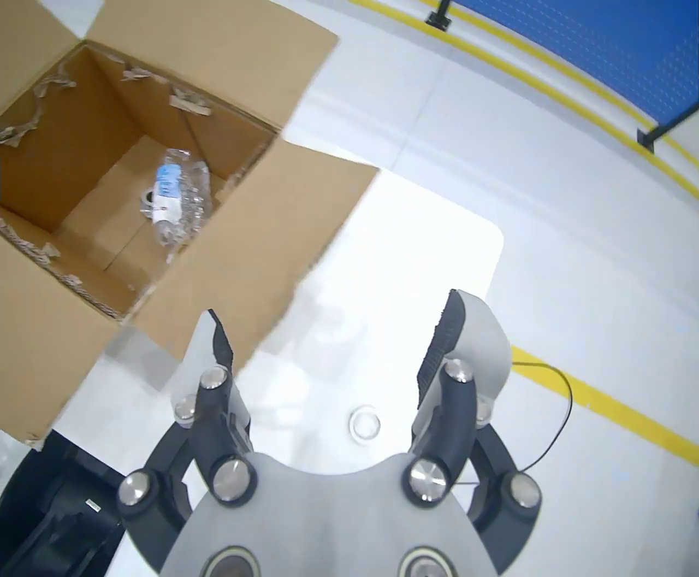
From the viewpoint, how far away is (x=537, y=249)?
3.855 ft

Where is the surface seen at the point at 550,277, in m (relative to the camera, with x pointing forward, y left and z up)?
(1.144, -0.914, 0.033)

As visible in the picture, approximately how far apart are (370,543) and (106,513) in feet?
2.98

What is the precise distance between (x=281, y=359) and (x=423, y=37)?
6.644ft

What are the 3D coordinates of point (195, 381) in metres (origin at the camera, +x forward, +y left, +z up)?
(0.084, 0.047, -0.031)

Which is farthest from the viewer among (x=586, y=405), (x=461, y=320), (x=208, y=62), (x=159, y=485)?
(x=586, y=405)

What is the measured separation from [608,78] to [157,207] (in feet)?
7.61

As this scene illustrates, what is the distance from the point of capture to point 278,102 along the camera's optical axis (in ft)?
0.88

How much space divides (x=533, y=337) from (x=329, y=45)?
121.5cm

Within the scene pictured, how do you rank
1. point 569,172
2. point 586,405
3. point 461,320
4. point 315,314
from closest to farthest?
point 461,320 → point 315,314 → point 586,405 → point 569,172

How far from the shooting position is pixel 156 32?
0.894ft

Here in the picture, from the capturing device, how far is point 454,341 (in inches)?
3.43

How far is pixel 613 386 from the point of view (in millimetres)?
1043

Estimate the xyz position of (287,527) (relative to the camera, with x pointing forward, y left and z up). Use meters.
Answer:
(0.049, 0.011, -0.046)

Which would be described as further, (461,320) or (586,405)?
(586,405)

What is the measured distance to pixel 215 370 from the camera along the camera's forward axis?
84 mm

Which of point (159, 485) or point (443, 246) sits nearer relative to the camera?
point (159, 485)

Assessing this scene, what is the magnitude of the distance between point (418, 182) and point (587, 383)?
110.6cm

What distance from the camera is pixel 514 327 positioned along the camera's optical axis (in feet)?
3.49

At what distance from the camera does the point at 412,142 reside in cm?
127.4

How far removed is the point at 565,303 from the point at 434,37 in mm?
1678

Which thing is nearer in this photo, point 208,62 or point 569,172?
point 208,62

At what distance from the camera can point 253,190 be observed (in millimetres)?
246
